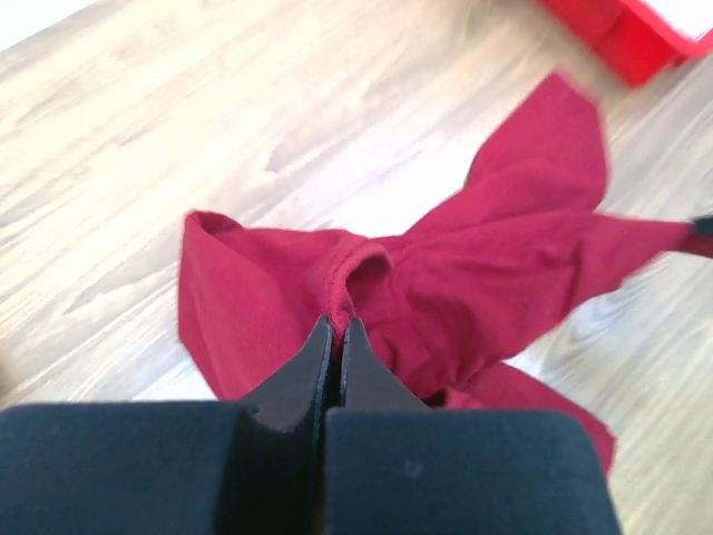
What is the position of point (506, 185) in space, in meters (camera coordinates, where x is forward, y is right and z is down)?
(0.369, 0.124, -0.074)

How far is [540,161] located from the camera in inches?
15.21

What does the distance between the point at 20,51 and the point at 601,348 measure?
22.13 inches

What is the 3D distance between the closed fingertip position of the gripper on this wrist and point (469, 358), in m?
0.20

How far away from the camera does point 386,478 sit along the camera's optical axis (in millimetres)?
31

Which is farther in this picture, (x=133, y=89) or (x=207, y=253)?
(x=133, y=89)

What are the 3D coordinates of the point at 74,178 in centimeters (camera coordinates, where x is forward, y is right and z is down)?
(35.7, -23.6, -7.8)

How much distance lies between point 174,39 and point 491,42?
30.2 cm

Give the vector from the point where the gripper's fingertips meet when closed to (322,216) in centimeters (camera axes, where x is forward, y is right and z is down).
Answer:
(22.0, -2.5, -6.6)

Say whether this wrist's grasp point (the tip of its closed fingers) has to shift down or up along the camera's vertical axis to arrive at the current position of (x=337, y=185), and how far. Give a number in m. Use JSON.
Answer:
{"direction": "up", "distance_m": 0.094}

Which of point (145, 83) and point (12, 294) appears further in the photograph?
point (145, 83)

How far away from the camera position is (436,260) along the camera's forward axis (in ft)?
1.12

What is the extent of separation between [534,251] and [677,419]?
0.614ft

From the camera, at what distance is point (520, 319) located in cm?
32.9

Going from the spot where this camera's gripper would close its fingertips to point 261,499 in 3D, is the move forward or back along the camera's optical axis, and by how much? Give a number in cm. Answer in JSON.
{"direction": "back", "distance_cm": 10.1}

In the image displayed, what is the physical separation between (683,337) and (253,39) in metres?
0.47

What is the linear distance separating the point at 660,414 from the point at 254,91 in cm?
44.2

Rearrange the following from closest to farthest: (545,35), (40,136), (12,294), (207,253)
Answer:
1. (207,253)
2. (12,294)
3. (40,136)
4. (545,35)

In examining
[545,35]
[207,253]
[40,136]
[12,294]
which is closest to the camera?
[207,253]

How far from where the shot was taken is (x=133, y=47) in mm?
390

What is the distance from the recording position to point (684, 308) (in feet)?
1.24

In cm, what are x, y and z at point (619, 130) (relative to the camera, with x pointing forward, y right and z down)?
(41.5, 25.1, -13.6)

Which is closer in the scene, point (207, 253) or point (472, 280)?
point (207, 253)

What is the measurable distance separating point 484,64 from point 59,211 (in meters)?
0.40

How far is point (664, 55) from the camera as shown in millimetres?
372

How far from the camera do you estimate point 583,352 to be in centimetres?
36.1

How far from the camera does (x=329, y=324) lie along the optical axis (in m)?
0.14
